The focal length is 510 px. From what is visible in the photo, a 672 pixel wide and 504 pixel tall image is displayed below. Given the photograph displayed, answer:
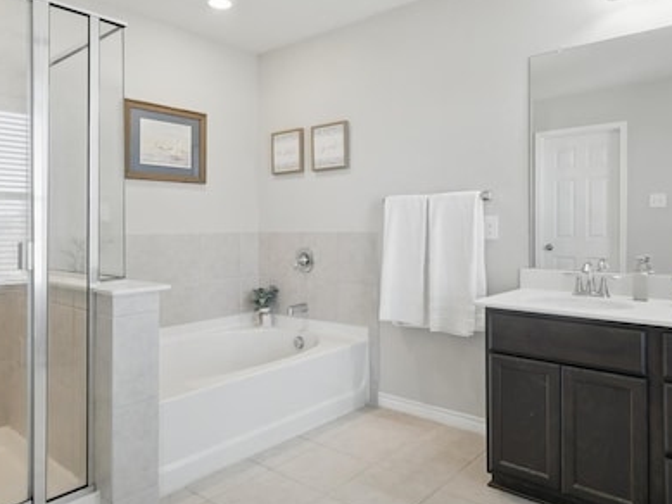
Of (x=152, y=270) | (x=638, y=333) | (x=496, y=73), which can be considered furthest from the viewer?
(x=152, y=270)

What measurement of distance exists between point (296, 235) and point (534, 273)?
1684 mm

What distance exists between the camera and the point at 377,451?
2.65m

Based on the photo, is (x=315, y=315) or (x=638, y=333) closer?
(x=638, y=333)

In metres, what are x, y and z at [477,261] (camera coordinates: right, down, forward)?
(0.75, 0.04, 2.70)

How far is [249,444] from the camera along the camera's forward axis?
2602mm

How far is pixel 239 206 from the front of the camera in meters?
3.72

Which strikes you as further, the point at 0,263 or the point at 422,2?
the point at 422,2

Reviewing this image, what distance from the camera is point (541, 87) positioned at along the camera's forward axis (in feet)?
8.21

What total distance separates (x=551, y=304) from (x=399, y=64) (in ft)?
5.61

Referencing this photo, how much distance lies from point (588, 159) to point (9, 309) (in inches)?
107

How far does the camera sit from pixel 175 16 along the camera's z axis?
310cm

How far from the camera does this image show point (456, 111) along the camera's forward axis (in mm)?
2817

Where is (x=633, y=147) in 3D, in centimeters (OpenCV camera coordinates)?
(135, -48, 226)

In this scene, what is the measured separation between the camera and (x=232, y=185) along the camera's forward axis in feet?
12.0

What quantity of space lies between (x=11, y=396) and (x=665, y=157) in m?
3.05

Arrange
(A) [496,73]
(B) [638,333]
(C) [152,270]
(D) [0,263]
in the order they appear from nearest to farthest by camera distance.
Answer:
(B) [638,333], (D) [0,263], (A) [496,73], (C) [152,270]

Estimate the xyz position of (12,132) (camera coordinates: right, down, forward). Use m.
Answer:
(-1.39, -0.52, 2.15)

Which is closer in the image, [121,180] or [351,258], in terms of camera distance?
[121,180]

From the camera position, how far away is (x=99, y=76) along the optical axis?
6.79 ft

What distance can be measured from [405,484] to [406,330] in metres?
0.98

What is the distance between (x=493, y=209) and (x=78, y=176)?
2.00 meters

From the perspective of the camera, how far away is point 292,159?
3584 mm
